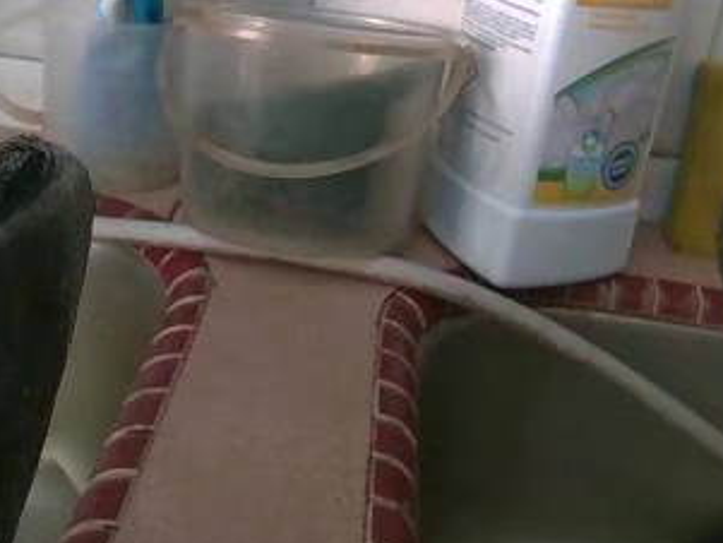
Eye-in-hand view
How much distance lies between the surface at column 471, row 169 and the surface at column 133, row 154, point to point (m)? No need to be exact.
0.15
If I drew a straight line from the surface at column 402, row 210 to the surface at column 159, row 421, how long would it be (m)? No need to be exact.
0.14
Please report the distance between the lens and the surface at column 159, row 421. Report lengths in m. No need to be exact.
0.30
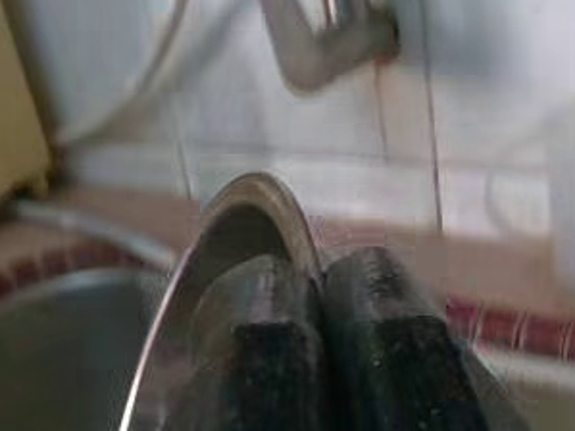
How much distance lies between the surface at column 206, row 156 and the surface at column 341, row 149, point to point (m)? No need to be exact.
0.11
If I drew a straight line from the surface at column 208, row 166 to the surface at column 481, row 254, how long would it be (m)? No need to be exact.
0.20
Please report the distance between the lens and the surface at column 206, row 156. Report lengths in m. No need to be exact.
0.51
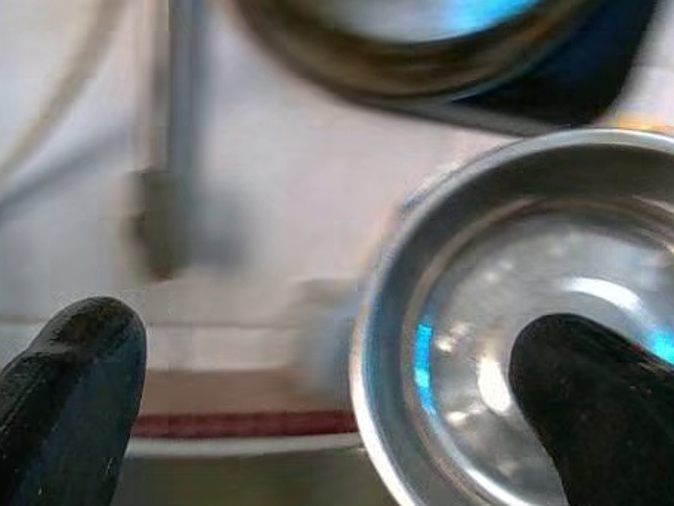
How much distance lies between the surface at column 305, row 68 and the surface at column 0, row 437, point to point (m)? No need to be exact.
0.37
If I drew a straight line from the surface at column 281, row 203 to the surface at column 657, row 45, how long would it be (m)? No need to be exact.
0.35
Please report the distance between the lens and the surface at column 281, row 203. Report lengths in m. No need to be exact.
0.45
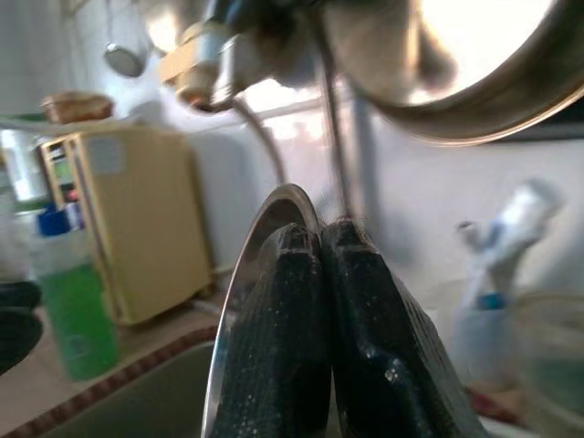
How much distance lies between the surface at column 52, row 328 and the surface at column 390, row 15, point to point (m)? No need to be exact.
0.48
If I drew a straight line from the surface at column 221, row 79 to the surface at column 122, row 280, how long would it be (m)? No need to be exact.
0.36
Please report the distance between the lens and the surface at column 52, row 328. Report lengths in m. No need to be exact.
0.42
